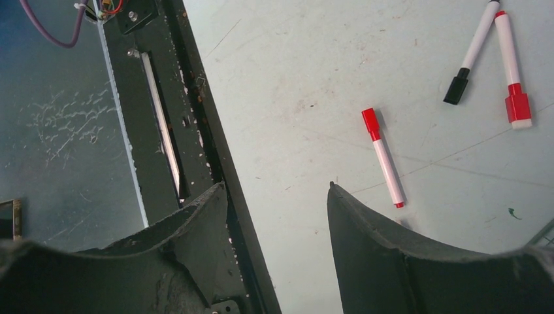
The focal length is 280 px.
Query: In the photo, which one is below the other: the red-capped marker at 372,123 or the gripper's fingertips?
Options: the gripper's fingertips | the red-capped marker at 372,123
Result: the gripper's fingertips
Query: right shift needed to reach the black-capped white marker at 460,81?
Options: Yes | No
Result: Yes
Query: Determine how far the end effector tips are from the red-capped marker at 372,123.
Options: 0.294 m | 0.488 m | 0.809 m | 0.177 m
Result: 0.177 m
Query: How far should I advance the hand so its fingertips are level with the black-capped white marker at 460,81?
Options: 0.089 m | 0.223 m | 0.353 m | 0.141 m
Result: 0.141 m
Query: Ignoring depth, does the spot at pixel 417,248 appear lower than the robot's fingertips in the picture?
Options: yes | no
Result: yes
